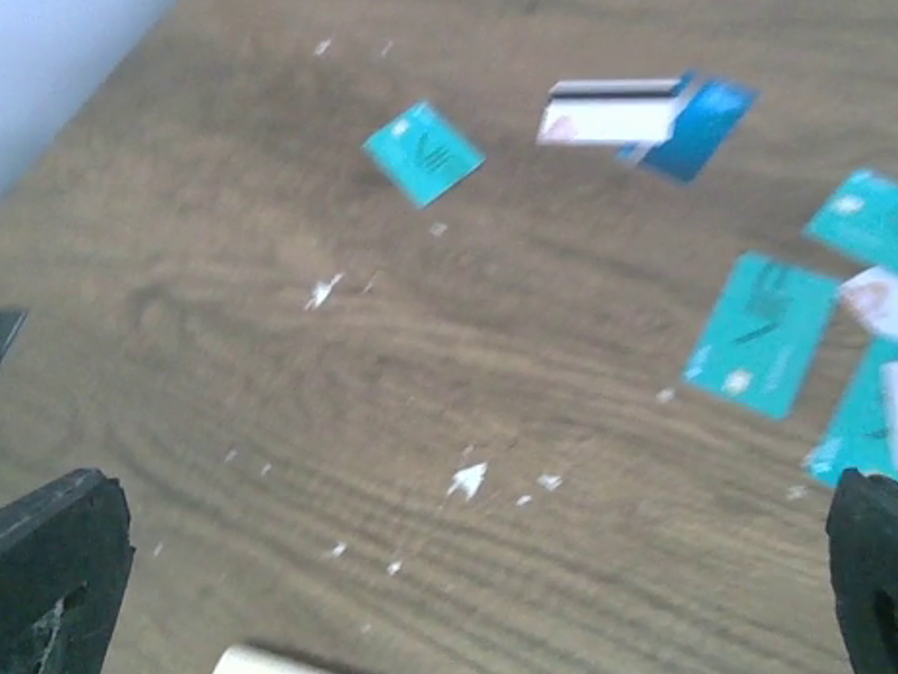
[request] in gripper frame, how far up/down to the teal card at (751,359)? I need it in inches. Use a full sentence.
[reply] The up/down offset of the teal card at (751,359) from the tool axis, in the gripper's own frame, is 5.8 in down.
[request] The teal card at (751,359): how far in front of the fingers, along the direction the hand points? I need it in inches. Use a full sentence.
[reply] Moving straight along its axis, the tool tip reaches the level of the teal card at (751,359) after 10.3 in.
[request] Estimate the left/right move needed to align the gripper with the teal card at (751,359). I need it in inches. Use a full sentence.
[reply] Measured sideways from the fingers, the position of the teal card at (751,359) is 5.7 in right.
